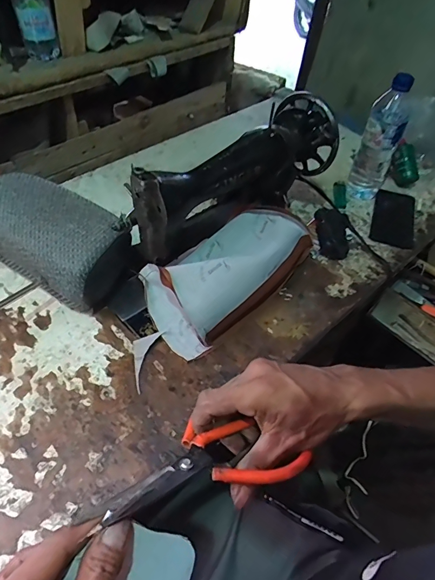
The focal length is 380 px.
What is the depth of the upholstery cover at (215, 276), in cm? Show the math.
Edges: (152, 320), (309, 234)
Real span ≈ 27.5 cm
Span in pixels = √((309 - 152)² + (320 - 234)²) = 179 px
Distance from the camera = focal length · real span / span in pixels = 380 · 27.5 / 179 = 58.4 cm
